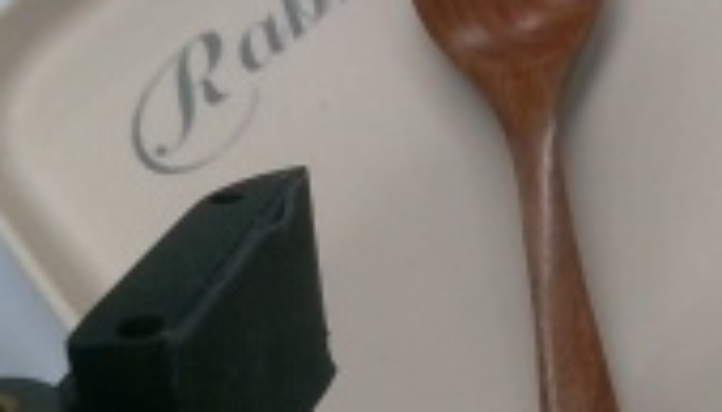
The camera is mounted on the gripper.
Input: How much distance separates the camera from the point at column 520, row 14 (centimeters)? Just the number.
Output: 18.3
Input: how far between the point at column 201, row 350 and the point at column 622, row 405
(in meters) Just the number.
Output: 0.087
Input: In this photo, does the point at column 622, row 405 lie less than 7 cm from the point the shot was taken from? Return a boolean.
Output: False
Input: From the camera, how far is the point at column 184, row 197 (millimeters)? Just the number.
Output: 201
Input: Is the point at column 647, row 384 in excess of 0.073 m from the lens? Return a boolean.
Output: True
